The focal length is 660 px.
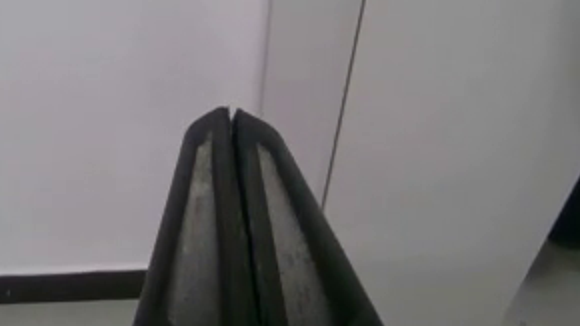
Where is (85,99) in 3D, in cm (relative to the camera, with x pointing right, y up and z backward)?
(-25.5, 7.9, -78.1)

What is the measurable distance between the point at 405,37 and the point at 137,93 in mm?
404

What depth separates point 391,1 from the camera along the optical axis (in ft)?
1.53

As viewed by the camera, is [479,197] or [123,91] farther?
[123,91]

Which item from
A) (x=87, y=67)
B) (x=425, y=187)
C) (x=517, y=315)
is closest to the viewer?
(x=425, y=187)

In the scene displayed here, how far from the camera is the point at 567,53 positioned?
1.777 feet

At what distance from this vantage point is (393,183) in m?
0.60

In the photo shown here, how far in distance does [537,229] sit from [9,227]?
2.214ft

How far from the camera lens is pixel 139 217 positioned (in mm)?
934

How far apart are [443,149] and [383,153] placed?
0.05 m

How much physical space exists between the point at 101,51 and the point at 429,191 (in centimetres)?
39.9

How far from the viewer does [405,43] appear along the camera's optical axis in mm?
495

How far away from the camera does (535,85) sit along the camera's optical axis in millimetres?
558

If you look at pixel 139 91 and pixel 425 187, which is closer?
pixel 425 187

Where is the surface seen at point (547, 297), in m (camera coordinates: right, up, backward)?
(0.357, -0.191, -1.000)

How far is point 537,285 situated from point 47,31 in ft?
2.51

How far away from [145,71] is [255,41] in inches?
5.39

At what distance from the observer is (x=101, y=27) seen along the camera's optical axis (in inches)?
28.58

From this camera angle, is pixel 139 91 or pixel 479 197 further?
pixel 139 91

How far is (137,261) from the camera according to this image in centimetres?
98.1

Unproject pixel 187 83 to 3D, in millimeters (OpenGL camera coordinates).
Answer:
(-130, 99, -799)

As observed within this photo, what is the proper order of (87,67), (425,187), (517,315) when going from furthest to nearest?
1. (517,315)
2. (87,67)
3. (425,187)

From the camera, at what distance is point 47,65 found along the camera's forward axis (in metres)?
0.74
